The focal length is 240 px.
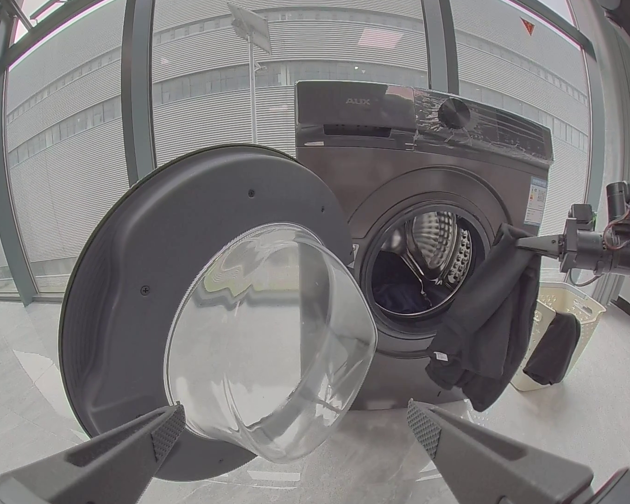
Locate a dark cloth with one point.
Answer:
(553,348)

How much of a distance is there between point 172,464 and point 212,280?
0.693ft

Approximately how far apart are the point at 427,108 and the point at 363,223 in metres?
0.252

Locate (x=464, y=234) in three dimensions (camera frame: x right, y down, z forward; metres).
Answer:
(0.368, -0.052, 0.548)

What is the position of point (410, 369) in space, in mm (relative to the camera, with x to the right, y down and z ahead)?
(265, 309, 582)

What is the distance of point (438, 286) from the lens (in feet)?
2.226

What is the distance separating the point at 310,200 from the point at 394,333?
40.9 cm

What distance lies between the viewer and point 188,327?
185 mm

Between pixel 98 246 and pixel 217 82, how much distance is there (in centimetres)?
124.8

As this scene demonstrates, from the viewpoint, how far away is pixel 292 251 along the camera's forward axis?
11.00 inches

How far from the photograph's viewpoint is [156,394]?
16.1 cm

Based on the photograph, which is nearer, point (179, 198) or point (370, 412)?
point (179, 198)

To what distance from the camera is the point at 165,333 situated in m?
0.167

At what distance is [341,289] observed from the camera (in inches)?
12.80

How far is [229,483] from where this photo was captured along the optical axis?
40.0cm

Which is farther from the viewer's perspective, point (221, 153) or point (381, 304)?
point (381, 304)

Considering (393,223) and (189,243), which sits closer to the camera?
(189,243)

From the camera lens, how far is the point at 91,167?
0.991 metres
